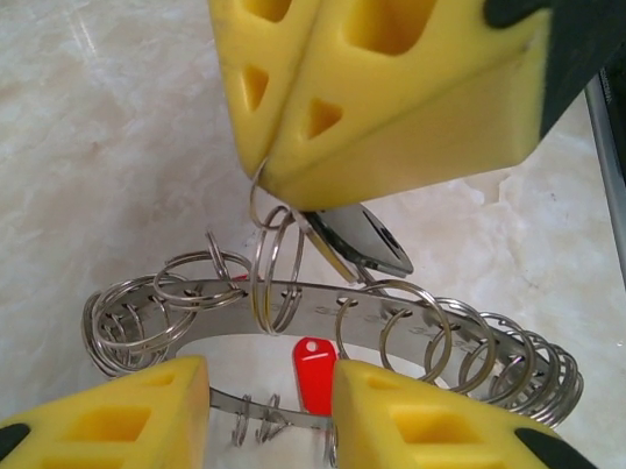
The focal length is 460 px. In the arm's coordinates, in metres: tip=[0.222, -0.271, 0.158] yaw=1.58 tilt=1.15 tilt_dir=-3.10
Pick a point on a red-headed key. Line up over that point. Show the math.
Red-headed key: at (313, 367)
Where the gripper would land: below the picture
Error right in the picture ≈ 0.013 m
Error up in the picture ≈ 0.057 m
Picture right, in the arm's axes = (cos(yaw), sin(yaw)) = (cos(1.58), sin(1.58)) = (-0.009, 1.000)
Picture up, in the arm's axes = (-sin(yaw), cos(yaw)) = (-1.000, -0.009)
Move = error right · picture right + error up · picture up = 0.013 · (-0.009, 1.000) + 0.057 · (-1.000, -0.009) = (-0.057, 0.012) m
Target = tip + move = (0.222, -0.271) + (-0.057, 0.012) = (0.165, -0.259) m
Distance to move = √((-0.057)² + 0.012²) = 0.058 m
Lined up before the move (within 0.02 m)? 0.058 ≥ 0.02, so no
